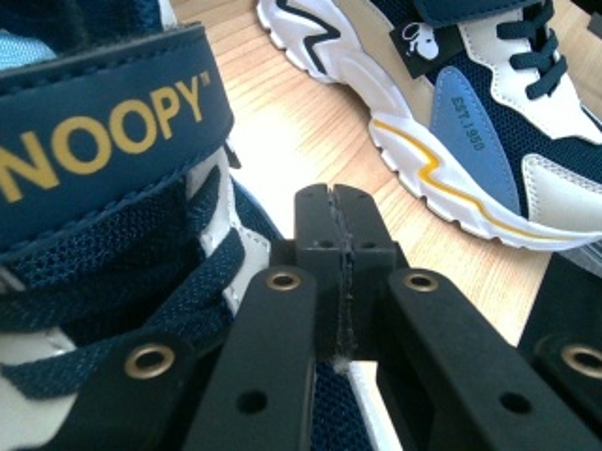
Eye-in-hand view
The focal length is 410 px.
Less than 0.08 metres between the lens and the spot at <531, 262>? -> no
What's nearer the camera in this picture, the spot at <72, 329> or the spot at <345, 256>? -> spot at <72, 329>
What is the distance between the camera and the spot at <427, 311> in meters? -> 0.068
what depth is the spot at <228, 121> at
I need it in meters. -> 0.083
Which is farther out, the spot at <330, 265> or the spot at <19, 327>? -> spot at <330, 265>
